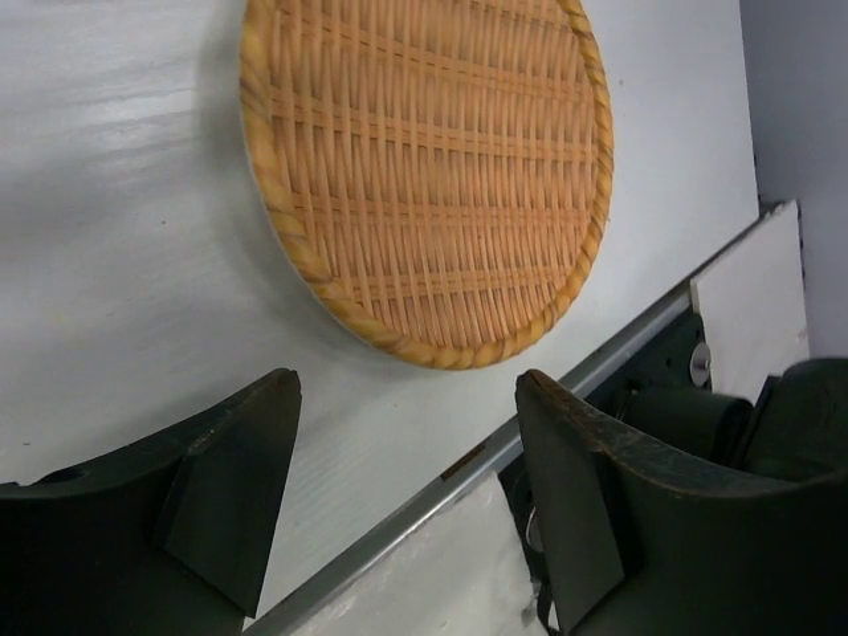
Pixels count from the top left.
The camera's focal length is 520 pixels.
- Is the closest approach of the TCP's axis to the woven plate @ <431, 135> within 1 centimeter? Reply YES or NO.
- NO
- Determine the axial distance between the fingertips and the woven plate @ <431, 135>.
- approx. 0.095 meters
